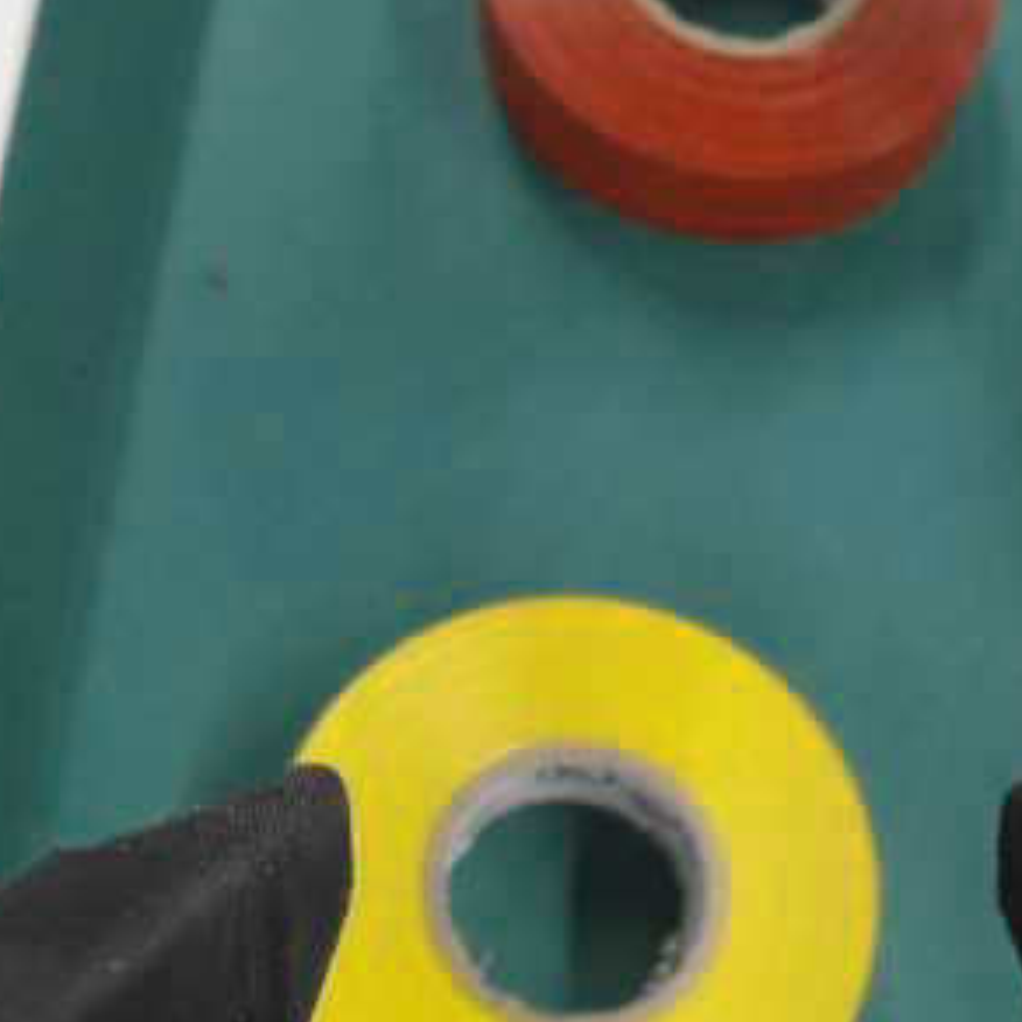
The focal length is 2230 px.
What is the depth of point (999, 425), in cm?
31.3
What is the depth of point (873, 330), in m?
0.315
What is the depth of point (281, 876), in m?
0.147
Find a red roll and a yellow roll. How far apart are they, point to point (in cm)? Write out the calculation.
Red roll: pixel (740, 138), depth ≈ 30.1 cm
Yellow roll: pixel (547, 698), depth ≈ 27.4 cm
Offset across the image ≈ 8.0 cm
Depth offset = 30.1 - 27.4 = 2.7 cm
Total distance = sqrt(offset across the image^2 + depth offset^2) = sqrt(8.0^2 + 2.7^2) = 8.4 cm
